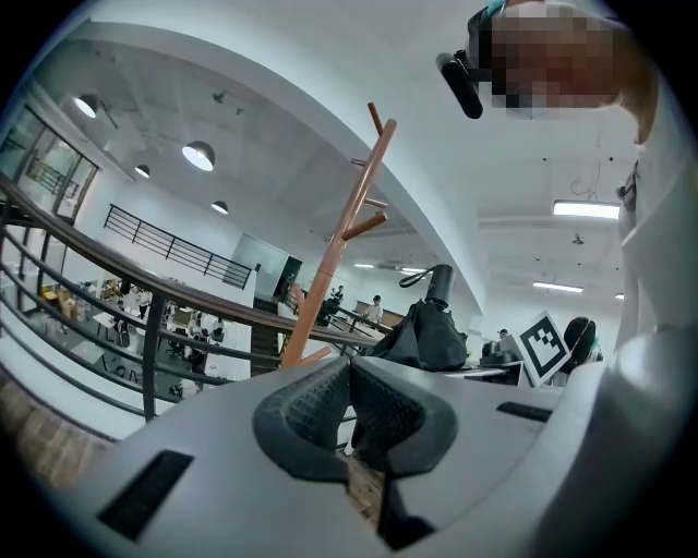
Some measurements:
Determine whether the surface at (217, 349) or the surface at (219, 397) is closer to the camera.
The surface at (219, 397).
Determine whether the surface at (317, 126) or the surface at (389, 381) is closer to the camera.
The surface at (389, 381).
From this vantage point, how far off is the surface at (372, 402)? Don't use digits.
Seventy-nine millimetres.
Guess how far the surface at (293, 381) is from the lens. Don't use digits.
Sixty-nine millimetres.
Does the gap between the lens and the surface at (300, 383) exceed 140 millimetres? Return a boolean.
False
